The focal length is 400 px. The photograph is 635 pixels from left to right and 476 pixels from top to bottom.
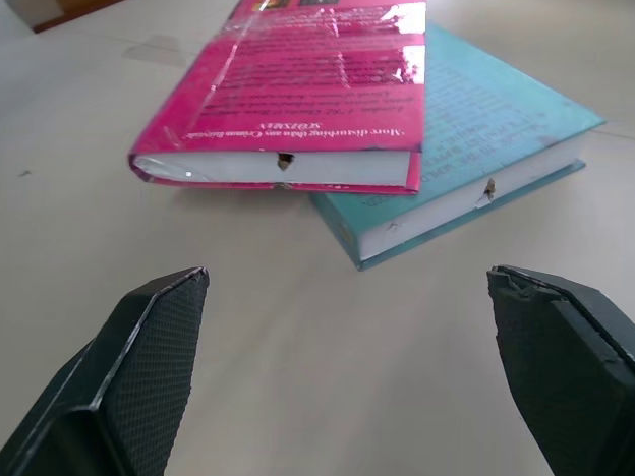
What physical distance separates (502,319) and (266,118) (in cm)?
15.5

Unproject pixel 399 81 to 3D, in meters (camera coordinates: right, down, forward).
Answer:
(0.044, -0.083, 0.214)

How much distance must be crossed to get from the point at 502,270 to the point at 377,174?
0.328 feet

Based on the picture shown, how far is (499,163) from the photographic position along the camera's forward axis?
7.78 inches

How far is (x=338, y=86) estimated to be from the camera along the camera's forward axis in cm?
21.6

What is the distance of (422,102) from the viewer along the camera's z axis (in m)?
0.200

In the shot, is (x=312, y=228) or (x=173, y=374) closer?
(x=173, y=374)

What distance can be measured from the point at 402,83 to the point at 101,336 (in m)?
0.194

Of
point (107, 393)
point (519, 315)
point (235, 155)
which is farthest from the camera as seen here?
point (235, 155)

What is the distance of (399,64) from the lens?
22.6 cm

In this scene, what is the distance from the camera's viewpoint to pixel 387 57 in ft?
0.762

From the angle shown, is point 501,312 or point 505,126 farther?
point 505,126

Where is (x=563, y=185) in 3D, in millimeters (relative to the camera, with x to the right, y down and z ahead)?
(142, -30, 233)

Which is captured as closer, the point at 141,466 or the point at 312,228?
the point at 141,466

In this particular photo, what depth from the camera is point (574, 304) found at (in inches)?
2.86

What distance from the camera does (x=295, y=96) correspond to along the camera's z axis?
0.216 metres

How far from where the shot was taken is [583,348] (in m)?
0.065

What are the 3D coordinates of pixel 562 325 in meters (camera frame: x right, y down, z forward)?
(0.043, 0.015, 0.070)

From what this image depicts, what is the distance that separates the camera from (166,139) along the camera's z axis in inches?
8.23

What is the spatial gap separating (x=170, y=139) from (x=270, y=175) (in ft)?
0.188

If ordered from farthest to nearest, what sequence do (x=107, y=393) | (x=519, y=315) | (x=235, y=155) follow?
(x=235, y=155)
(x=519, y=315)
(x=107, y=393)

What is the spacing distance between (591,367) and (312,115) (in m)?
0.167

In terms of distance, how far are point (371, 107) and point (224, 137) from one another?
0.075 m
